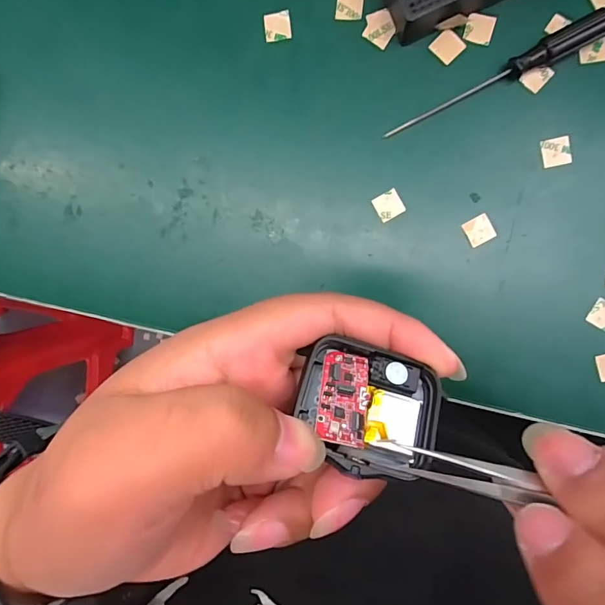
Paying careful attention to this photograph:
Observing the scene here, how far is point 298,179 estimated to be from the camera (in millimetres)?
261

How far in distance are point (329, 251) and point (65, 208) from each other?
17.3cm

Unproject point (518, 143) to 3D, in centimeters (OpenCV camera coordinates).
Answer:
(12.3, -9.1, 24.2)

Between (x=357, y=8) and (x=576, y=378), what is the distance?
9.91 inches

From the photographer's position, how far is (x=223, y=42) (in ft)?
0.852

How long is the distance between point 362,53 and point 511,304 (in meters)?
0.171

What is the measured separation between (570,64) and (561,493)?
0.784ft

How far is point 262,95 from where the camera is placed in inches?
10.20

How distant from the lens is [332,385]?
0.130 meters

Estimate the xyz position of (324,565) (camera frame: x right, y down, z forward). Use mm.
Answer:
(11, 130, 212)

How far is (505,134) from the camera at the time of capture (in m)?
0.241

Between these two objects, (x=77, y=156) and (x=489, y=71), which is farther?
(x=77, y=156)

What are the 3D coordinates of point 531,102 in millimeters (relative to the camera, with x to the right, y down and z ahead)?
(130, -113, 239)

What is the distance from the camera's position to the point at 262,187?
26.2 centimetres

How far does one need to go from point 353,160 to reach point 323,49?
6.7 cm

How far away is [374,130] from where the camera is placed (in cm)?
25.2

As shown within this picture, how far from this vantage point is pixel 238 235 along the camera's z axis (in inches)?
10.42

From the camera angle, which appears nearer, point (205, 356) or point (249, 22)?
point (205, 356)

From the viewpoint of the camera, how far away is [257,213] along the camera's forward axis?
10.33 inches

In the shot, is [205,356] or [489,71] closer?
[205,356]

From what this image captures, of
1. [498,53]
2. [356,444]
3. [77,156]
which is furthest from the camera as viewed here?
[77,156]

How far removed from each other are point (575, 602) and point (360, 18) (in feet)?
0.912

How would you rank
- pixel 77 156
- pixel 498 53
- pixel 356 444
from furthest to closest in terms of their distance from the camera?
pixel 77 156 → pixel 498 53 → pixel 356 444
